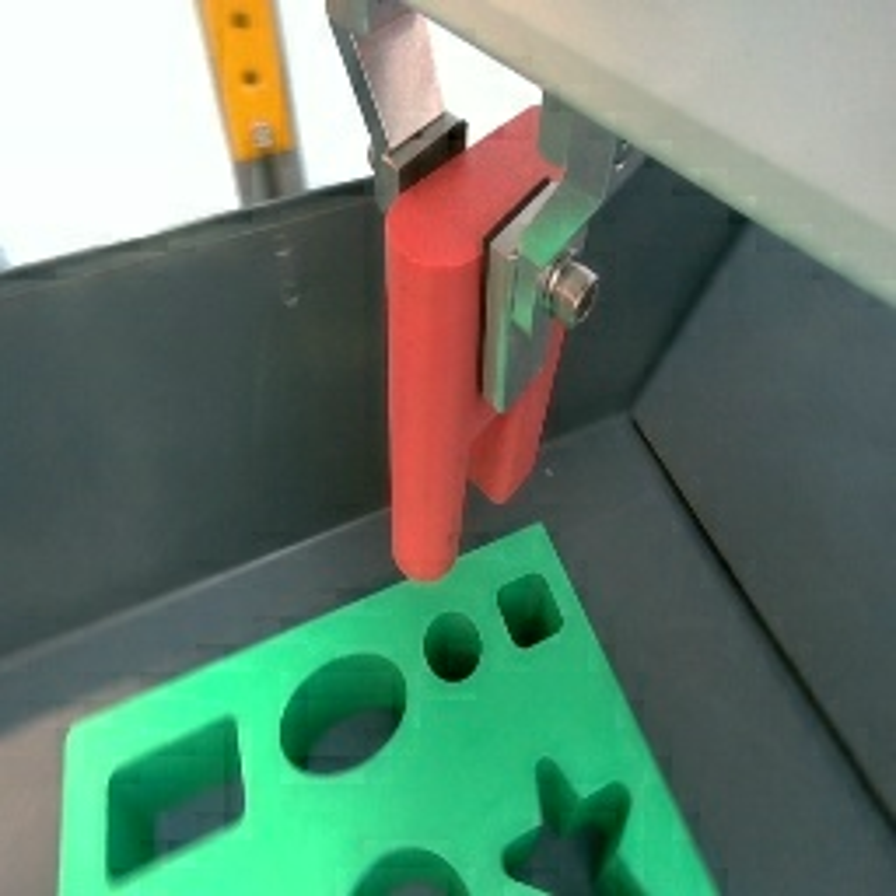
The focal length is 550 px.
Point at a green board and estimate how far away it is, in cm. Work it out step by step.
Position in the image: (488, 708)
Endpoints: (106, 712), (628, 712)
Size in the image = 628 − 106 = 522 px
Physical size ≈ 22.4 cm
Distance from the camera = focal length × physical size ÷ size in the image = 550 × 22.4 ÷ 522 = 23.6 cm
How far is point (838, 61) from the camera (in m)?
0.058
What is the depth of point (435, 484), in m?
0.148
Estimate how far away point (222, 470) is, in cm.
30.0
